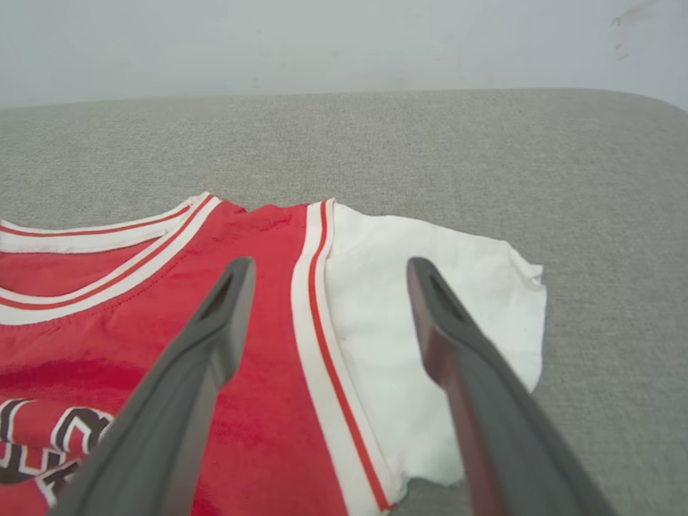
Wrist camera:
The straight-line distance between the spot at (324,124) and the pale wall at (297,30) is 23.1 cm.
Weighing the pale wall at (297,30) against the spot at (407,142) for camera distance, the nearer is the spot at (407,142).
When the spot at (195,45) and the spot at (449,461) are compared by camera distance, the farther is the spot at (195,45).
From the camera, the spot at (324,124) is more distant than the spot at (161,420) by 25.8 cm.
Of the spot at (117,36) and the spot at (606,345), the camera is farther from the spot at (117,36).
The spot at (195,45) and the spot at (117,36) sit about 10.4 cm from each other.
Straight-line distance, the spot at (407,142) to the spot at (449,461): 22.3 cm.
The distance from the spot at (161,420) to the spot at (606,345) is 19.8 cm.
